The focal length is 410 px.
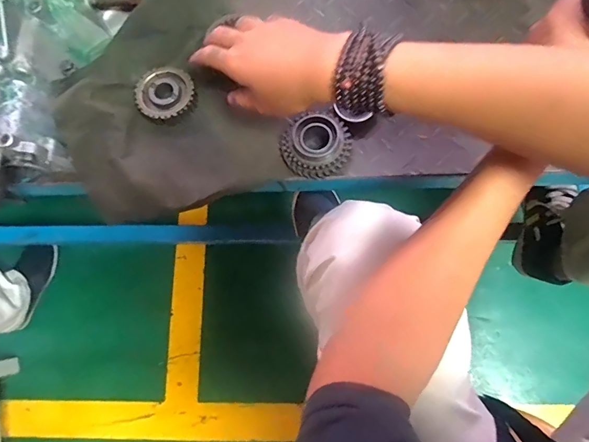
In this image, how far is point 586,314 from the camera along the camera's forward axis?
0.993 metres

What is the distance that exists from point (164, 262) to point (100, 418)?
42.8cm

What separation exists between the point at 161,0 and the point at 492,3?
41.4cm

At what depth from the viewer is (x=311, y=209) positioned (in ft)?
2.768

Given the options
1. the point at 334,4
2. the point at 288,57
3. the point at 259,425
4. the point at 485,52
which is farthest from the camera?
the point at 259,425

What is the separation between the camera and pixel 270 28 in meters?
0.367

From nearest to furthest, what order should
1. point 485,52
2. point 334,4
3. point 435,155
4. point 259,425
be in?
1. point 485,52
2. point 435,155
3. point 334,4
4. point 259,425

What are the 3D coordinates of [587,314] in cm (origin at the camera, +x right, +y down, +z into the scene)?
(72.5, 23.0, 99.4)

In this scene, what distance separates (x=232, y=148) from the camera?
49.7cm

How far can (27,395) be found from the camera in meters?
1.133

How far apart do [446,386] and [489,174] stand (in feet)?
0.667

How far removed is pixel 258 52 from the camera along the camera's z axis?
344 mm

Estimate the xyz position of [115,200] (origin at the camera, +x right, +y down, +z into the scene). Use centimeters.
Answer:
(-20.4, -2.4, 47.1)

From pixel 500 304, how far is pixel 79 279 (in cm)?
114.0

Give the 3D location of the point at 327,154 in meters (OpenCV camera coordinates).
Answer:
(0.037, -0.075, 0.447)

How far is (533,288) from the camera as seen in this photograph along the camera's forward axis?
1021mm

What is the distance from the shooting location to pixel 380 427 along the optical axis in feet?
0.935

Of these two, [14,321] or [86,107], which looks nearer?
[86,107]

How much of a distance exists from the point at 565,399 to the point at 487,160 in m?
0.970

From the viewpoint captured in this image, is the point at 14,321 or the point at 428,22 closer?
the point at 428,22

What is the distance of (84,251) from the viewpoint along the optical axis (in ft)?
3.815

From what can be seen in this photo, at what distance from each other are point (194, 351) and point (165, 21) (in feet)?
2.860

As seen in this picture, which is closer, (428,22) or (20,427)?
(428,22)
